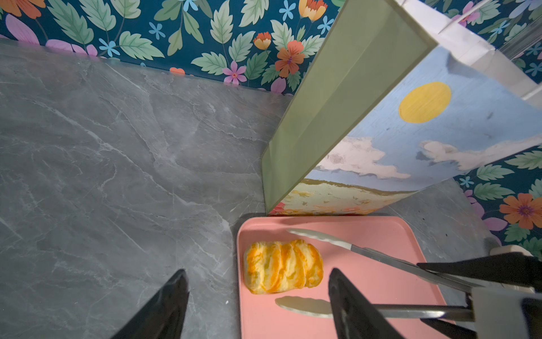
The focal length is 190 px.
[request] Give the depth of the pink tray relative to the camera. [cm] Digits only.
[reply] 32.9
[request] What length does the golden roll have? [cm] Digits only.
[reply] 10.9
